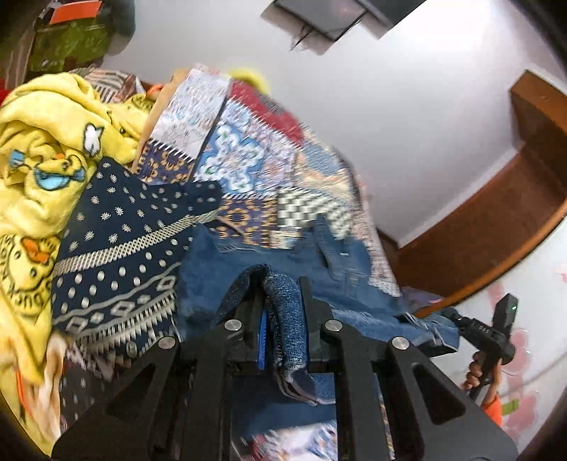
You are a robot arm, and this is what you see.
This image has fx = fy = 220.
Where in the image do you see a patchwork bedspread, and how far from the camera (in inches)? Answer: (247, 166), 17.0 in
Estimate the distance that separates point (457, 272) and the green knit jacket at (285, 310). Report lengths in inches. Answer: Not visible
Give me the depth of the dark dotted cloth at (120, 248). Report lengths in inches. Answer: 7.5
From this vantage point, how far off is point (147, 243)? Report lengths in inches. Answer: 8.7
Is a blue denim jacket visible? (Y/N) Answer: Y
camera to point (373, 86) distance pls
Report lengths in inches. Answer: 40.6
